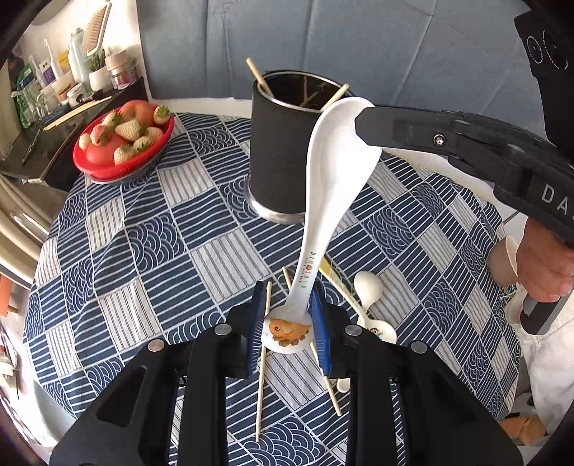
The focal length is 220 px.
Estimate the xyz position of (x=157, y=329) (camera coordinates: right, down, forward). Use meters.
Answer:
(-0.145, 0.109, 0.202)

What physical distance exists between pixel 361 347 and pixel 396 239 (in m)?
0.279

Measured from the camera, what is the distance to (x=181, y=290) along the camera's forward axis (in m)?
0.229

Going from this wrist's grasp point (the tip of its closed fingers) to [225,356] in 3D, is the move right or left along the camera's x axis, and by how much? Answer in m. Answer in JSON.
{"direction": "left", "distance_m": 0.021}

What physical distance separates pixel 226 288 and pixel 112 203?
9.06 inches

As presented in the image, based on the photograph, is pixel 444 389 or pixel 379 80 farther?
pixel 379 80

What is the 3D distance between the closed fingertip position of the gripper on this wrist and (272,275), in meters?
0.126

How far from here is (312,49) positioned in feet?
0.983

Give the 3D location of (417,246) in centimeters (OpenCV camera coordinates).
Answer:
(20.7, 2.1, 30.6)

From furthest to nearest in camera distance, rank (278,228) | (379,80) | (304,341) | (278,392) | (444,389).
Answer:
(379,80)
(278,228)
(278,392)
(304,341)
(444,389)

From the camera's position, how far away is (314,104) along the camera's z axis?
0.237 metres

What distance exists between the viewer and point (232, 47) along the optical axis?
1.017 feet

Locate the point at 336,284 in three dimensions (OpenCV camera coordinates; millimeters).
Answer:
(58, 60, 250)

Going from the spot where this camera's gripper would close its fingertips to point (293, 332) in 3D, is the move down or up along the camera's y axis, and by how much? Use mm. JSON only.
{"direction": "down", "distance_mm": 24}

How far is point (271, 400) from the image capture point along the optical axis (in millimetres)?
186

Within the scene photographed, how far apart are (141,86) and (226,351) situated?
2.014 ft

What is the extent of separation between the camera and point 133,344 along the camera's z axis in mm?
186

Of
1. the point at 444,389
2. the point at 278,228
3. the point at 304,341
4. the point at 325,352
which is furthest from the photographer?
the point at 278,228

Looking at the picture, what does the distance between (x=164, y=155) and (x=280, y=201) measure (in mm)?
220

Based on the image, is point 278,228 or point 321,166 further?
point 278,228

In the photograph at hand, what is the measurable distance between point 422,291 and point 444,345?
0.096 m

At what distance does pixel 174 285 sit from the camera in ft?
0.755

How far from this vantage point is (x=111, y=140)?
21.7 cm

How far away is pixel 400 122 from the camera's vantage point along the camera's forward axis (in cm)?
7.4

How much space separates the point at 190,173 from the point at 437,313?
1.415 feet

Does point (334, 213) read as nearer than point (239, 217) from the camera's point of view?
Yes

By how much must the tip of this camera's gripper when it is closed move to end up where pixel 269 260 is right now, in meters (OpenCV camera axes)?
(-0.020, -0.002, 0.133)
